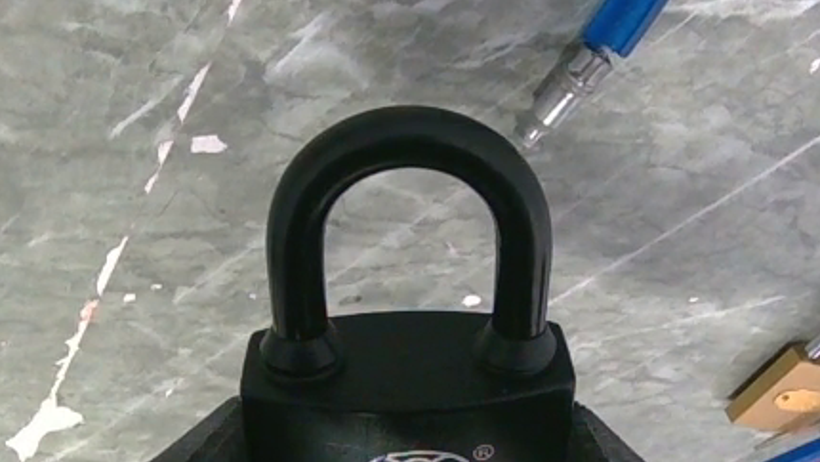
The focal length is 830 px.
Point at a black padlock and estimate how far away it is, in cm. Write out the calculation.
Pixel: (405, 401)
Edge pixels: (246, 357), (569, 357)
Span in pixels = 569 − 246 = 323 px
Actual span ≈ 5.3 cm
Distance = focal length × actual span / span in pixels = 830 × 5.3 / 323 = 13.6 cm
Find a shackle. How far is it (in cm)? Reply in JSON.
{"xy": [395, 136], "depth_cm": 11.4}
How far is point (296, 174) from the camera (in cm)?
11.7
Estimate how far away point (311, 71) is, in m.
0.201
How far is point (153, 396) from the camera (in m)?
0.282
